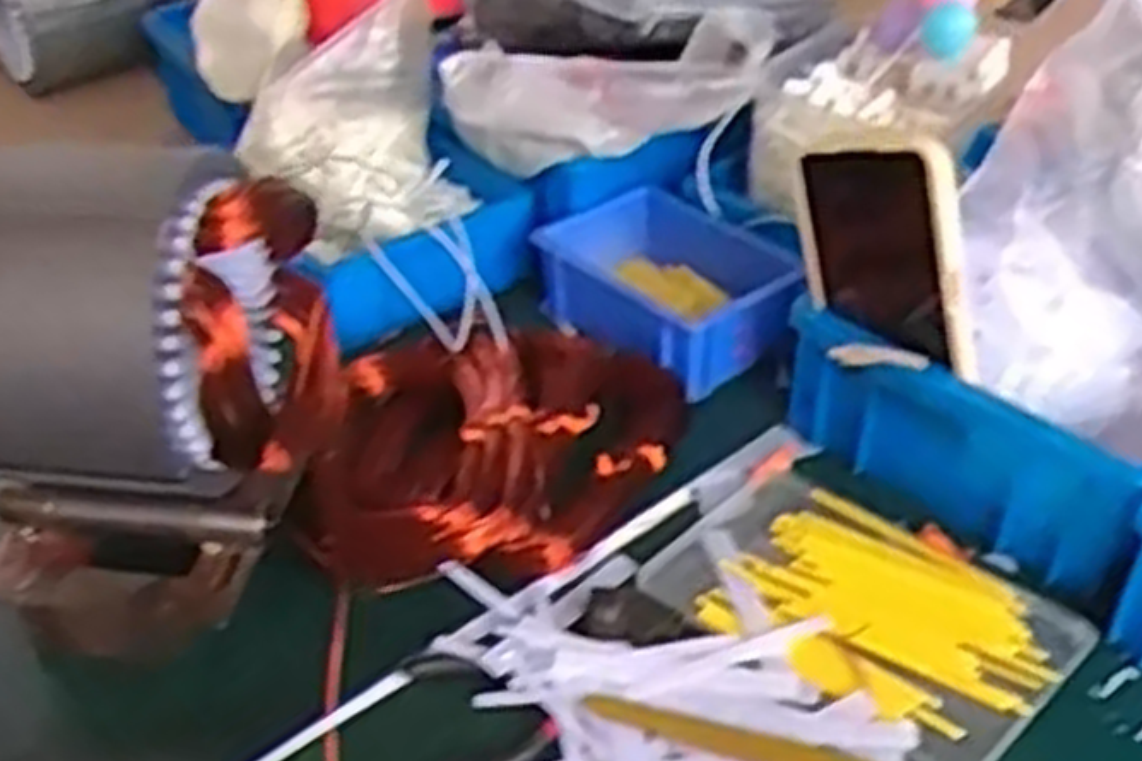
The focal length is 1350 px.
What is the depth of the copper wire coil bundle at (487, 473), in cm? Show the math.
Opposite edges: (309, 461), (671, 453)
Real size ~ 18.9 cm
Apparent size = sqrt((671 - 309)**2 + (461 - 453)**2) = 362 px
Depth = focal length * real size / apparent size = 1350 * 18.9 / 362 = 70.5 cm
